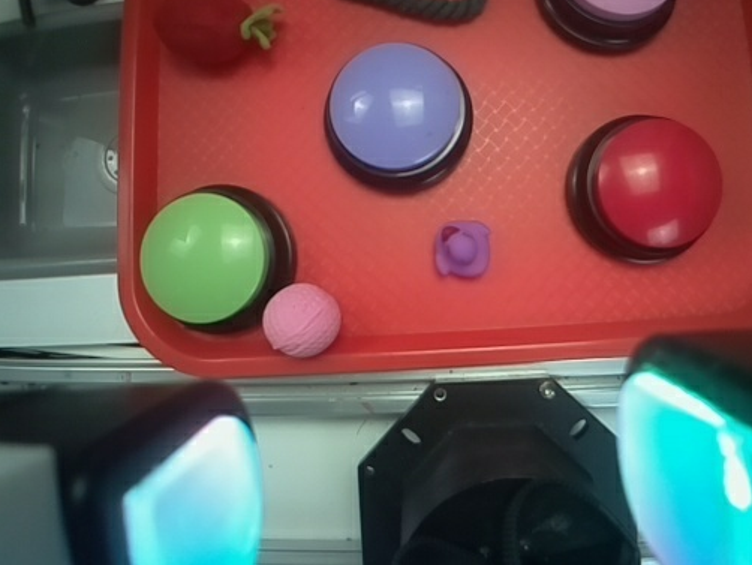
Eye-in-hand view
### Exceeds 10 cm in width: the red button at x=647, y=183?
no

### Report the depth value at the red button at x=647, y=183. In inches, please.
10.1 in

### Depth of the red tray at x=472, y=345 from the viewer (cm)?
27.6 cm

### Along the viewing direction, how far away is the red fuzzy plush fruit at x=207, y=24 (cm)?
26.4 cm

